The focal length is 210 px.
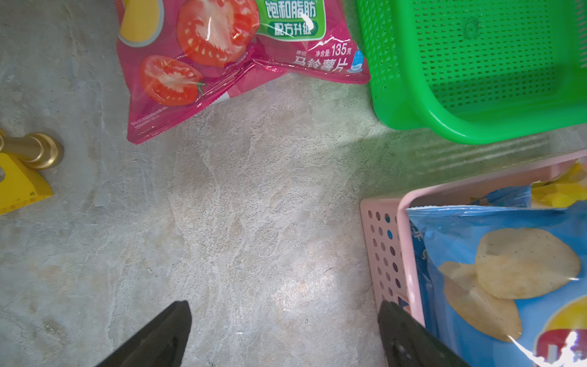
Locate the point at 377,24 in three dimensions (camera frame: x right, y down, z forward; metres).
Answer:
(0.086, -0.148, 0.195)

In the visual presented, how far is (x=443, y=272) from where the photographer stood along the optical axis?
151 mm

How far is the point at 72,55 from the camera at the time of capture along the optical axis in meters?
0.192

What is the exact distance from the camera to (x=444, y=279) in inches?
6.10

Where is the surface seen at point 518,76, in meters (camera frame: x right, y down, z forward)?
(0.318, -0.147, 0.281)

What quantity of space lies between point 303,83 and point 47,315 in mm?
330

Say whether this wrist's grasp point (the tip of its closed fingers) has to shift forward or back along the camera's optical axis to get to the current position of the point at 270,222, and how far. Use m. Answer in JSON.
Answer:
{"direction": "forward", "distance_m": 0.129}

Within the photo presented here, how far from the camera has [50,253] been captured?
19.0 centimetres

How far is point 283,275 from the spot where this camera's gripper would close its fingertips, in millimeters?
137

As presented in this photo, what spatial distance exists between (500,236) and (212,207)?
0.235 meters

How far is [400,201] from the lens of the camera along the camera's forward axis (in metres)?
0.165

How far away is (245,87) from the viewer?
19.8 centimetres

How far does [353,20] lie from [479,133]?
18.1cm

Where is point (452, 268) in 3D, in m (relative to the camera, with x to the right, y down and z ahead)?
(0.118, 0.051, 0.145)

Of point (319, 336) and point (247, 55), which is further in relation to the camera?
point (319, 336)

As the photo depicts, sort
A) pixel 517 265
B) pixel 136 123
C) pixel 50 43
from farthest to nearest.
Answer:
pixel 50 43 > pixel 136 123 > pixel 517 265

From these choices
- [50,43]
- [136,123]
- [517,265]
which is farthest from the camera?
[50,43]

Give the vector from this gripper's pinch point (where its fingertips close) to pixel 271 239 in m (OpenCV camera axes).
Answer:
(-0.017, -0.001, 0.129)

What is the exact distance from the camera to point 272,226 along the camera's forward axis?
22.5 cm

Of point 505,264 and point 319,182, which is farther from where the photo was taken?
point 319,182

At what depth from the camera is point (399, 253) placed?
17.7 cm

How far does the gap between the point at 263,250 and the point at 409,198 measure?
0.484ft

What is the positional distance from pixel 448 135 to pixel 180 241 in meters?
0.248

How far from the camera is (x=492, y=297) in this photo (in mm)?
133

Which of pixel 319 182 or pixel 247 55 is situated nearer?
pixel 247 55

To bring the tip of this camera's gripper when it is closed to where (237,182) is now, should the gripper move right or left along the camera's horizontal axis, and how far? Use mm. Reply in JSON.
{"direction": "left", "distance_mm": 52}

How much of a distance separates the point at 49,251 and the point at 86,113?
12.6 centimetres
